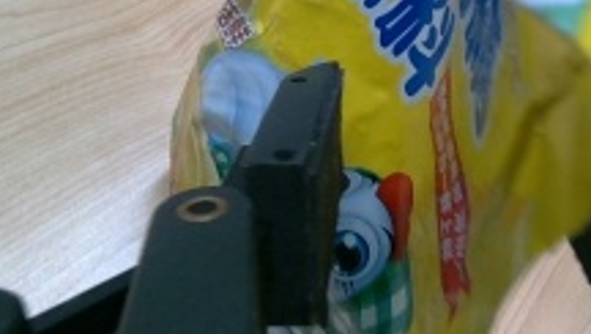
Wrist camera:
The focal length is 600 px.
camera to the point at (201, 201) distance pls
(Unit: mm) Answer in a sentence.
The point at (201, 201) sits about 78 millimeters away.
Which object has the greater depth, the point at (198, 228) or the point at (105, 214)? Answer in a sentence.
The more distant is the point at (105, 214).
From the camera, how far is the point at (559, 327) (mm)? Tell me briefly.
Around 221 millimeters.
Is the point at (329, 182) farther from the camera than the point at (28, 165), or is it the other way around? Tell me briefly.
Farther: the point at (28, 165)
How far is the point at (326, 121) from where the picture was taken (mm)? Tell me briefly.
Close to 85 millimeters.
